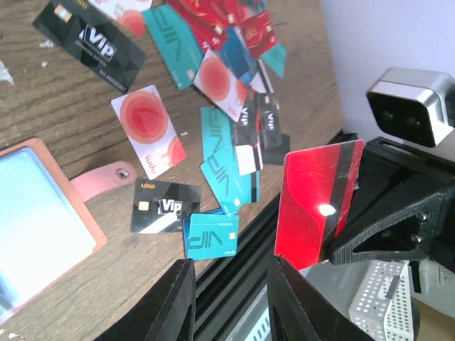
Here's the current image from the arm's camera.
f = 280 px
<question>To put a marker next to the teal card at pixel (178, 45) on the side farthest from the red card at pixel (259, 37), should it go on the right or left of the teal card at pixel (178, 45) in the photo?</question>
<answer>left</answer>
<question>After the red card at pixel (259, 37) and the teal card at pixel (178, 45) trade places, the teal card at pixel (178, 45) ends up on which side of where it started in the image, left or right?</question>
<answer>right</answer>
